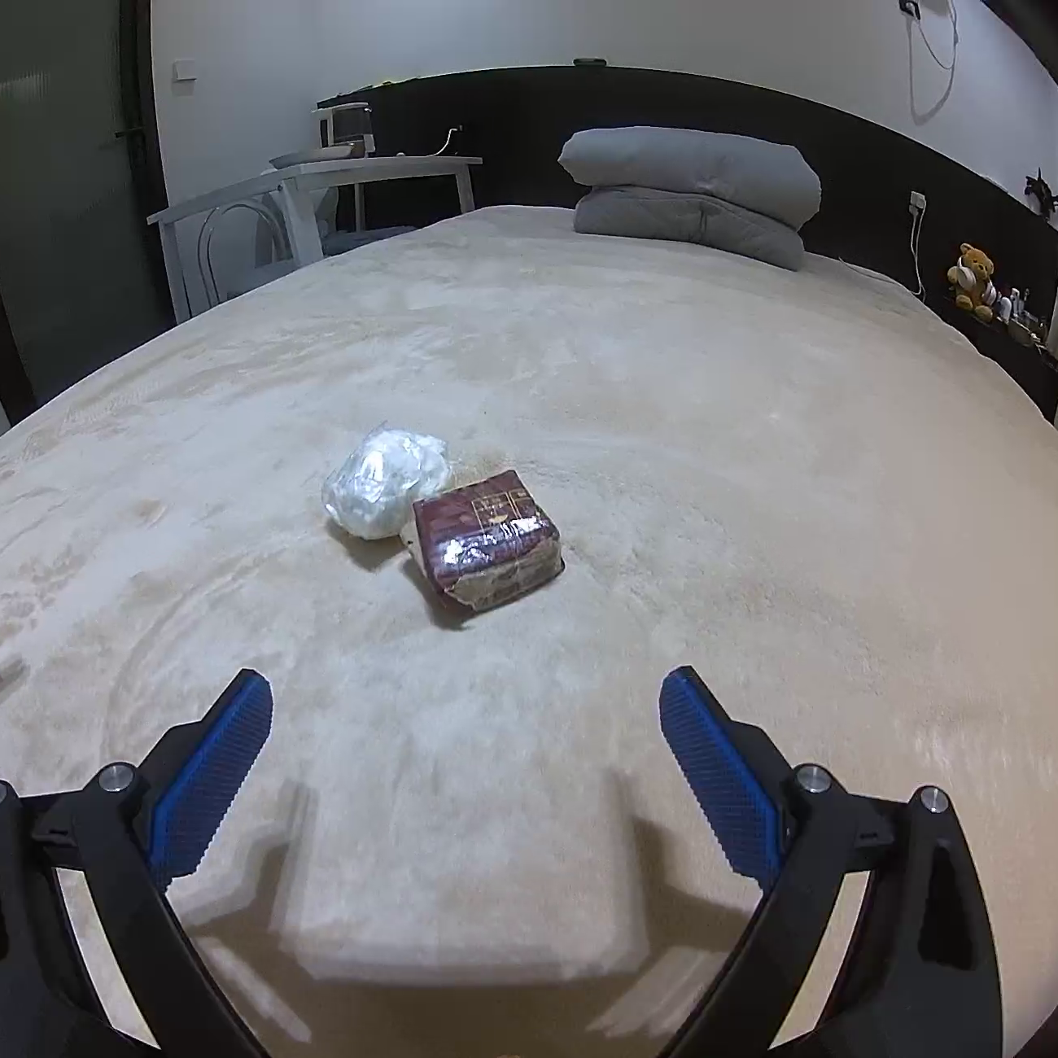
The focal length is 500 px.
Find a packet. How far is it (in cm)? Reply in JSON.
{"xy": [487, 548], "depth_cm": 20.2}
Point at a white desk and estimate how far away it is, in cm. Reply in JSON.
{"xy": [301, 213], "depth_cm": 87.7}
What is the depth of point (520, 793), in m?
0.14
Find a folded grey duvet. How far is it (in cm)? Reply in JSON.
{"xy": [692, 182], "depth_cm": 89.6}
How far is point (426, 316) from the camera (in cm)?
48.2
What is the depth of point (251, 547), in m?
0.24
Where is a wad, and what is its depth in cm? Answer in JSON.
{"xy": [385, 481], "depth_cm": 22.2}
